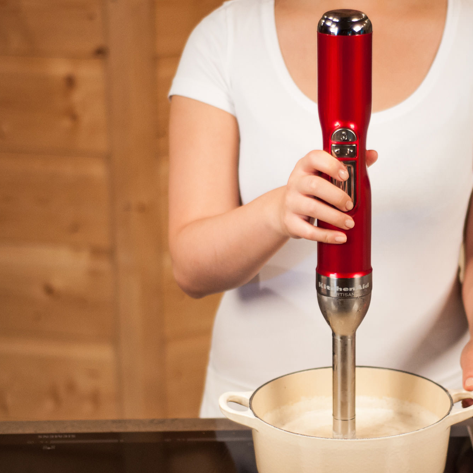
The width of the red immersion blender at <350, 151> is 0.05 m.
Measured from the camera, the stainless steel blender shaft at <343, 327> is 1.25 m away.
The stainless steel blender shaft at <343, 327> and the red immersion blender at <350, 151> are 0.18 m apart.
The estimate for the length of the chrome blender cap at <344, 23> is 0.05 m.
